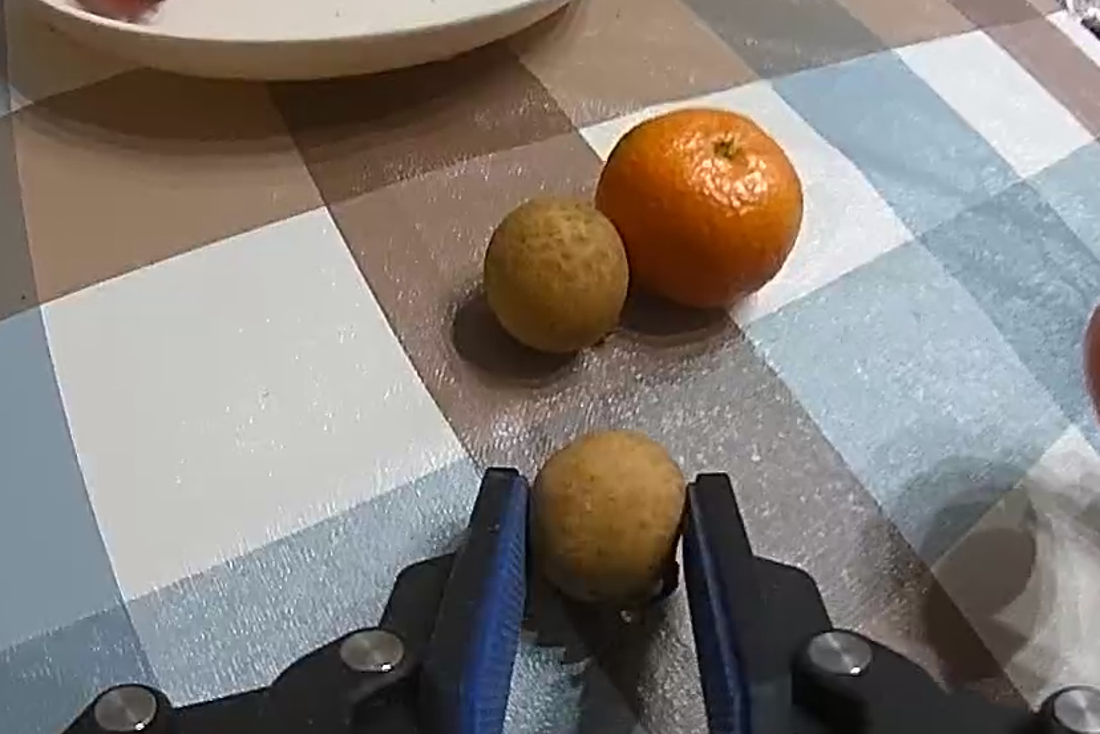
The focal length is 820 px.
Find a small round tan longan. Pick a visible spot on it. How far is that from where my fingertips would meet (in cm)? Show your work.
Where the fingertips would meet: pixel (604, 495), depth ≈ 13.1 cm
Small round tan longan: pixel (605, 535), depth ≈ 11.7 cm
Forward = object depth − fingertip depth = 11.7 − 13.1 = -1.4 cm
Right of the fingertips ≈ 0.0 cm
Down from the fingertips ≈ 0.3 cm
Straight-line distance = √(forward² + right² + down²) = √((-1.4)² + 0.0² + 0.3²) = 1.4 cm
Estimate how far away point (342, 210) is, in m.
0.169
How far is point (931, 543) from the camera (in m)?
0.151
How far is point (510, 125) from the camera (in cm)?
19.6
